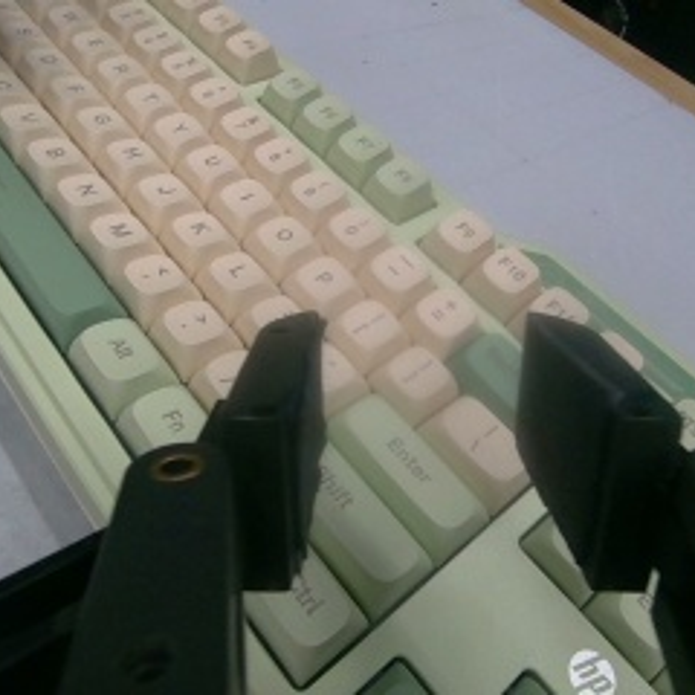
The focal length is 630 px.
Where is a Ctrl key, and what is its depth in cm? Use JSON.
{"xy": [308, 618], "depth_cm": 11.9}
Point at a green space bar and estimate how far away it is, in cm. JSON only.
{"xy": [65, 291], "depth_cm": 15.5}
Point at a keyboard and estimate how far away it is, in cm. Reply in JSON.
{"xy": [154, 195], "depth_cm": 18.1}
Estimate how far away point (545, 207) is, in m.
0.278
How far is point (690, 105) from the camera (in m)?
0.411
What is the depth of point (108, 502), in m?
0.133
